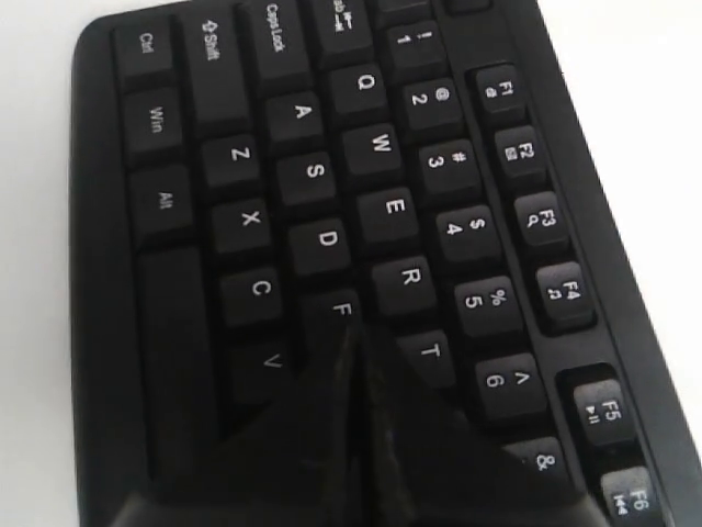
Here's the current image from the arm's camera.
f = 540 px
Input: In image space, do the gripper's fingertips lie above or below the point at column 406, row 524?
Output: Above
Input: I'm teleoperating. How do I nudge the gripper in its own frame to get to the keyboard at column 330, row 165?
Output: 0.6 centimetres to the left, then 4.2 centimetres up, then 4.5 centimetres forward
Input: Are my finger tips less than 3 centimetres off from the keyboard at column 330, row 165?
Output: No
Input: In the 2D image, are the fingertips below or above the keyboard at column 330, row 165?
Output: Below
